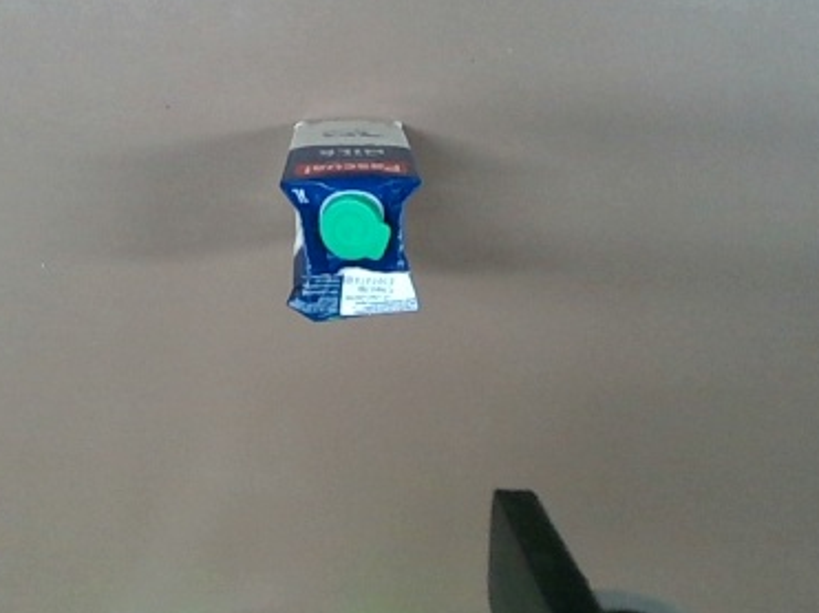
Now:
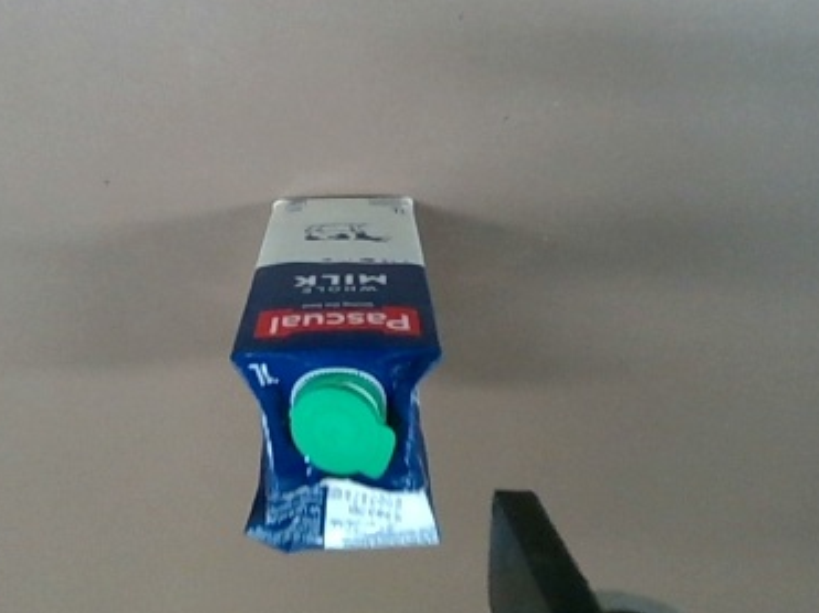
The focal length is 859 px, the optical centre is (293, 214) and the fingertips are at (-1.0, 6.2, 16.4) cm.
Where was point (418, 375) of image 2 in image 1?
[405, 196]
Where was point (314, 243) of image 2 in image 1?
[330, 138]
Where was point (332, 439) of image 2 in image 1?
[348, 235]
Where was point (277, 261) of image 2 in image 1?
[304, 145]
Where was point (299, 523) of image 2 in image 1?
[323, 300]
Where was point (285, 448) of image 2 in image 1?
[316, 246]
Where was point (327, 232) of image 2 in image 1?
[339, 133]
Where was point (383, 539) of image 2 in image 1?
[380, 306]
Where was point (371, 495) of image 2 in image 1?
[373, 277]
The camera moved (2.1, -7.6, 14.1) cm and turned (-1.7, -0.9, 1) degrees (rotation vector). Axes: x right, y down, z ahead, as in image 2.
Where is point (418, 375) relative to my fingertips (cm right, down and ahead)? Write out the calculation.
Match in image 1: (405, 196)
Lens distortion: small
With the camera's turn undone = (405, 196) rotated by (1.7, 0.9, -1) degrees = (418, 168)
Disparity in y = 168 - 375 = -207 px
Pixels from centre = 168 - 214 = -46 px
Depth = (focal length × move down - pixels from centre × move ahead) / disparity = (859 × (-7.6) - (-46) × 14.1) / (-207) = (-6528.4 - (-648.6)) / (-207) = -5879.8 / (-207) = 28.4 cm
Right of the camera = (x - centre x) × depth / focal length = (418 - 293) × 28.4 / 859 = 4.1 cm
Down from the camera = (y - centre y) × depth / focal length = (375 - 214) × 28.4 / 859 = 5.3 cm
From the fingertips = (right, down, depth) - fingertips = (4.1, 5.3, 28.4) - (-1.0, 6.2, 16.4) = (5.1, -0.9, 12.0) cm
Between the fingers? no
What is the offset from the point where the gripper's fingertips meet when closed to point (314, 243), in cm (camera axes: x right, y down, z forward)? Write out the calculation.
Match in image 1: (330, 138)
Lens distortion: small
With the camera's turn undone = (330, 138) rotated by (1.7, 0.9, -1) degrees = (342, 111)
Disparity in y = 111 - 243 = -132 px
Pixels from centre = 111 - 214 = -103 px
Depth = (focal length × move down - pixels from centre × move ahead) / disparity = (859 × (-7.6) - (-103) × 14.1) / (-132) = (-6528.4 - (-1452.3)) / (-132) = -5076.1 / (-132) = 38.5 cm
Right of the camera = (x - centre x) × depth / focal length = (314 - 293) × 38.5 / 859 = 0.9 cm
Down from the camera = (y - centre y) × depth / focal length = (243 - 214) × 38.5 / 859 = 1.3 cm
From the fingertips = (right, down, depth) - fingertips = (0.9, 1.3, 38.5) - (-1.0, 6.2, 16.4) = (1.9, -4.9, 22.1) cm
Between the fingers? no
